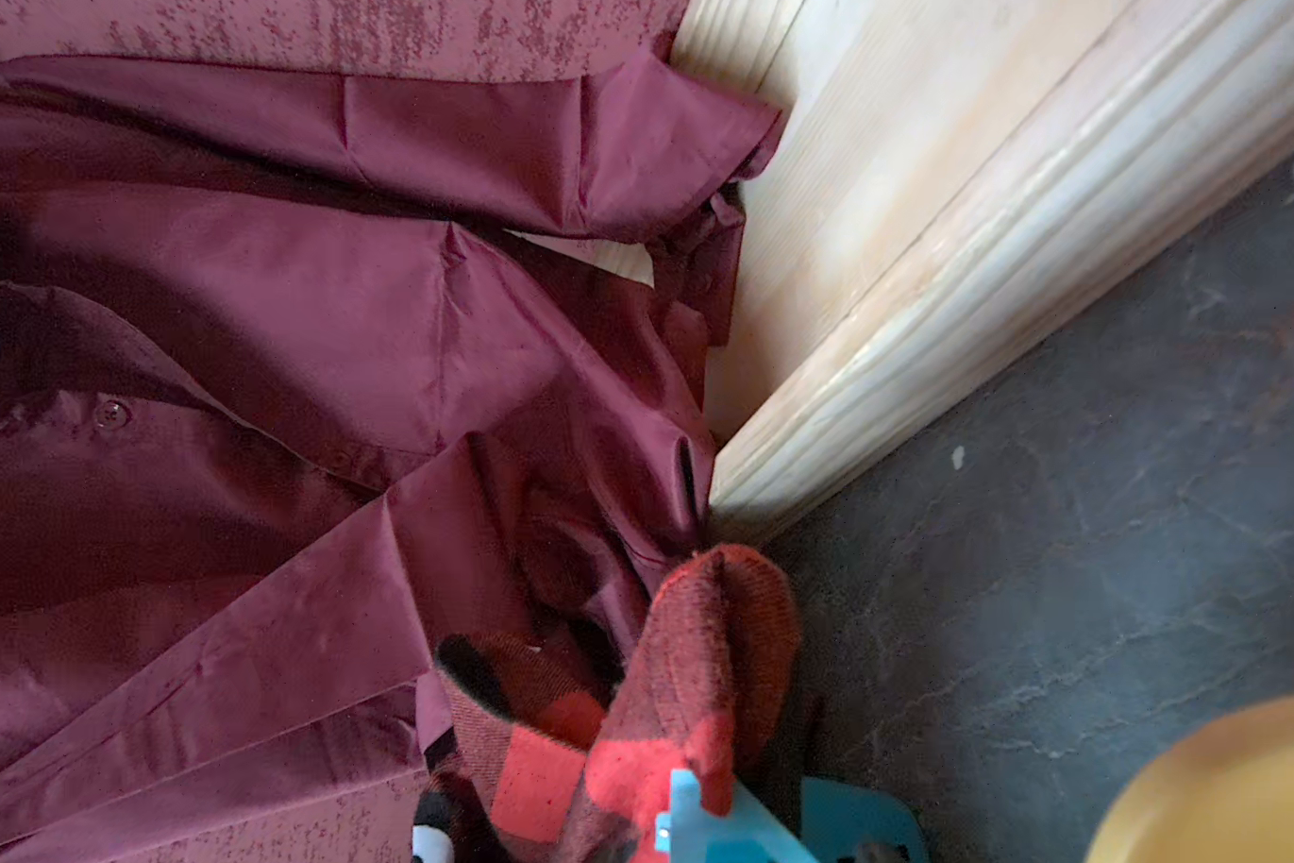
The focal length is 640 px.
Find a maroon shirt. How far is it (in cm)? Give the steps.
Location: (248, 429)
Edge pixels: (304, 74), (309, 799)
Span in the image = sqrt((309 - 304)^2 + (799 - 74)^2) = 725 px
Actual span ≈ 34.9 cm
Distance from the camera = focal length * actual span / span in the image = 640 * 34.9 / 725 = 30.8 cm
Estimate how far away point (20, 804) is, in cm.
20.4
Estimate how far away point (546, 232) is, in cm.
34.7
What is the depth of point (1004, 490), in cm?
20.2
